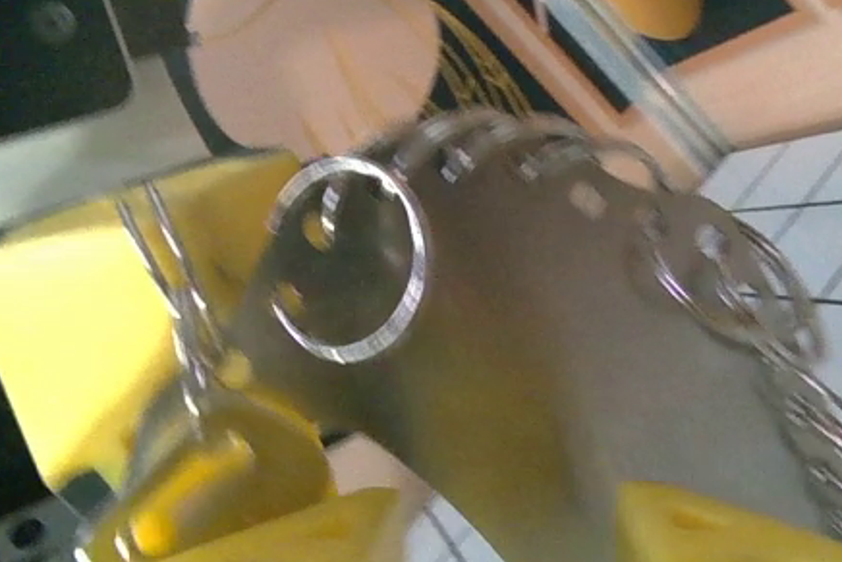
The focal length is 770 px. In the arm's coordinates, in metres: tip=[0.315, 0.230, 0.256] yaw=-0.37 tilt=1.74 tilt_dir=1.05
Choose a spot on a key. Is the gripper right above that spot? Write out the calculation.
Key: pixel (230, 476)
Spot straight below the gripper: (508, 523)
Offset right in the image ≈ -0.013 m
Offset up in the image ≈ -0.010 m (measured in the arm's xy plane; from this camera angle, the point appears above the landing spot)
Image right, in the arm's axes = (cos(yaw), sin(yaw)) = (cos(-0.37), sin(-0.37)) = (0.932, -0.362)
Image up, in the arm's axes = (-sin(yaw), cos(yaw)) = (0.362, 0.932)
Move = offset right · image right + offset up · image up = -0.013 · (0.932, -0.362) + (-0.010) · (0.362, 0.932) = (-0.016, -0.005) m
New position = tip + move = (0.315, 0.230) + (-0.016, -0.005) = (0.299, 0.225) m
Length of the move = √((-0.016)² + (-0.005)²) = 0.017 m
Lined up (within 0.02 m)? 0.017 < 0.02, so yes
